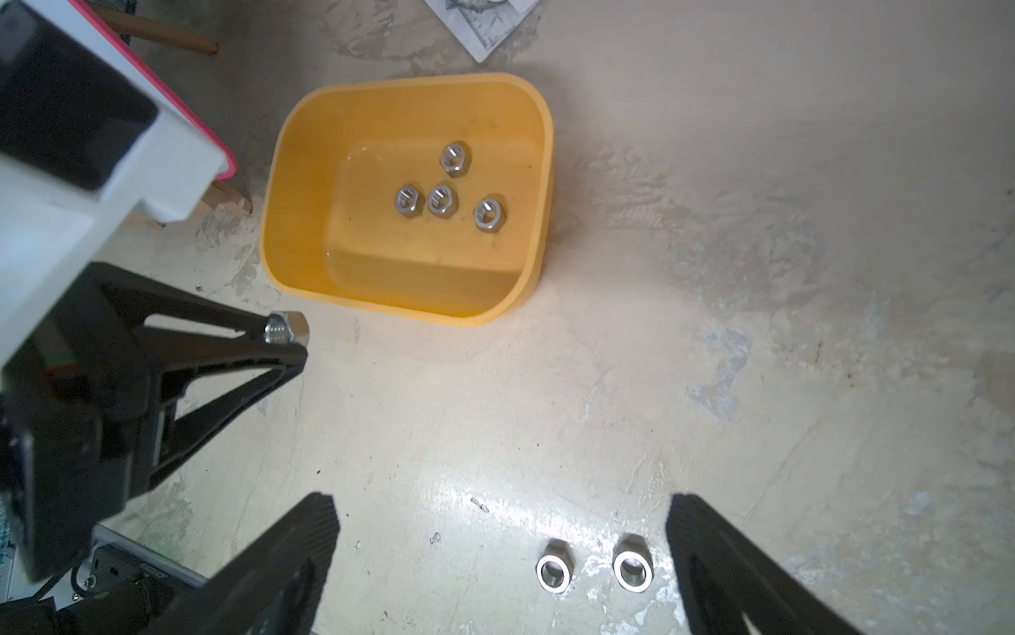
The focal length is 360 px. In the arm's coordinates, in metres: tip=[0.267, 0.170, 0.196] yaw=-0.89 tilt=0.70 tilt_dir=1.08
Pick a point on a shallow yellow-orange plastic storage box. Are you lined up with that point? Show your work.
Shallow yellow-orange plastic storage box: pixel (365, 137)
Where the gripper would land if lowered vertically: (580, 429)
Error right in the image ≈ -0.198 m
Error up in the image ≈ 0.249 m
Image right, in the arm's axes = (cos(yaw), sin(yaw)) = (cos(-0.89), sin(-0.89)) = (0.629, -0.777)
Image up, in the arm's axes = (-sin(yaw), cos(yaw)) = (0.777, 0.629)
Move = error right · image right + error up · image up = -0.198 · (0.629, -0.777) + 0.249 · (0.777, 0.629) = (0.069, 0.310) m
Target = tip + move = (0.267, 0.170) + (0.069, 0.310) = (0.336, 0.480) m
Length of the move = √(0.069² + 0.310²) = 0.318 m
Lined up (within 0.02 m)? 0.318 ≥ 0.02, so no
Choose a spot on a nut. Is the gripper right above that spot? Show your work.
Nut: pixel (407, 199)
Where the gripper would land if lowered vertically: (580, 429)
Error right in the image ≈ -0.152 m
Error up in the image ≈ 0.187 m
Image right, in the arm's axes = (cos(yaw), sin(yaw)) = (cos(-0.89), sin(-0.89)) = (0.629, -0.777)
Image up, in the arm's axes = (-sin(yaw), cos(yaw)) = (0.777, 0.629)
Move = error right · image right + error up · image up = -0.152 · (0.629, -0.777) + 0.187 · (0.777, 0.629) = (0.050, 0.236) m
Target = tip + move = (0.267, 0.170) + (0.050, 0.236) = (0.317, 0.406) m
Length of the move = √(0.050² + 0.236²) = 0.241 m
Lined up (within 0.02 m)? 0.241 ≥ 0.02, so no
